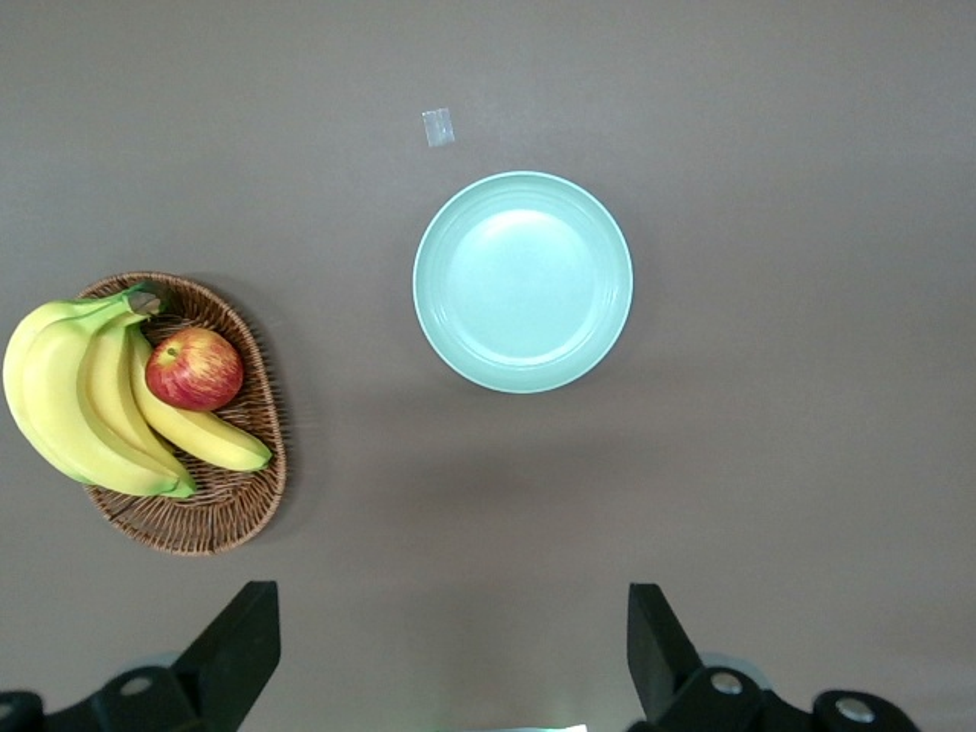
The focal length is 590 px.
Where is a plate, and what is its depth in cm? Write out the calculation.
Pixel: (523, 275)
Edge pixels: (523, 171), (523, 392)
Apparent size = 392 - 171 = 221 px
True size: about 19.9 cm
Depth = focal length * true size / apparent size = 590 * 19.9 / 221 = 53.1 cm
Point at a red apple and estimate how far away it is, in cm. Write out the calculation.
Pixel: (194, 369)
Edge pixels: (163, 340), (226, 403)
Apparent size = sqrt((226 - 163)^2 + (403 - 340)^2) = 89 px
True size: about 7.7 cm
Depth = focal length * true size / apparent size = 590 * 7.7 / 89 = 51.0 cm
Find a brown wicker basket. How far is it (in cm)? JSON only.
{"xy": [235, 504], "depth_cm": 59.3}
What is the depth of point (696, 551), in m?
0.606
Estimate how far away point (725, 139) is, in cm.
52.6
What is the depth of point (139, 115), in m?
0.527
